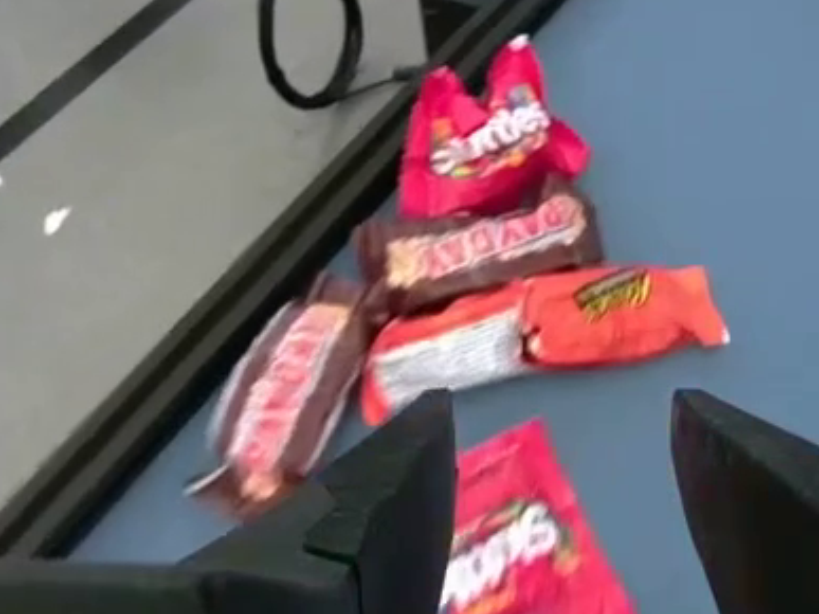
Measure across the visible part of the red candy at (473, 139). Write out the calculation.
True size: about 6.4 cm
Edge pixels: (400, 177), (547, 101)
Apparent size = sqrt((547 - 400)^2 + (177 - 101)^2) = 165 px
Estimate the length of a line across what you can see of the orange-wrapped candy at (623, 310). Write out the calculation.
True size: about 3.4 cm
Edge pixels: (620, 268), (627, 361)
Apparent size = sqrt((627 - 620)^2 + (361 - 268)^2) = 93 px
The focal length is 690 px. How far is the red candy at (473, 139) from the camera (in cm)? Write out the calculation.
Distance from the camera = focal length * true size / apparent size = 690 * 6.4 / 165 = 26.8 cm
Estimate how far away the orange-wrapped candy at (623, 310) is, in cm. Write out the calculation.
Distance from the camera = focal length * true size / apparent size = 690 * 3.4 / 93 = 25.2 cm
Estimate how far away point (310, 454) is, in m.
0.225
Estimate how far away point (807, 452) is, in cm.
8.0
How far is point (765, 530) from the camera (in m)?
0.075
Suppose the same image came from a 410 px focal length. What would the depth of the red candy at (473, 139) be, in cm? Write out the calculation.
Distance from the camera = focal length * true size / apparent size = 410 * 6.4 / 165 = 15.9 cm
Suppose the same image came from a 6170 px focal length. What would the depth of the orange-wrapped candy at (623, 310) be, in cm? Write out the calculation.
Distance from the camera = focal length * true size / apparent size = 6170 * 3.4 / 93 = 225.6 cm
